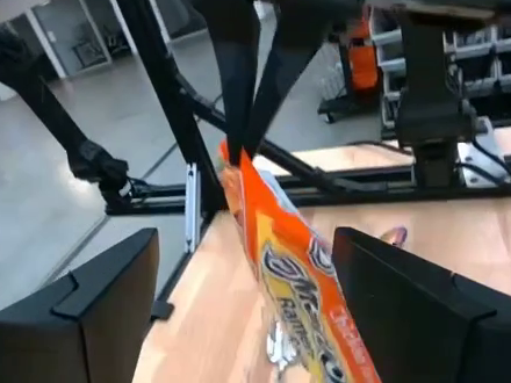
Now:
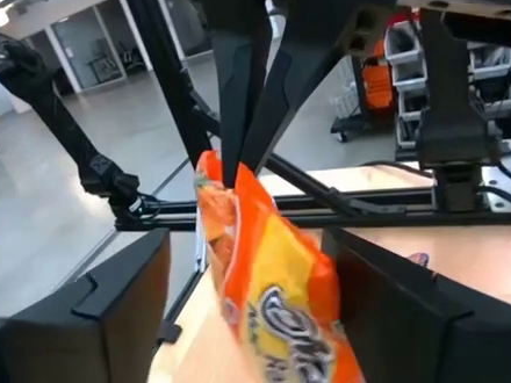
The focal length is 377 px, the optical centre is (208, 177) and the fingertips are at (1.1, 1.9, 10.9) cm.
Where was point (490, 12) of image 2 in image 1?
[439, 10]
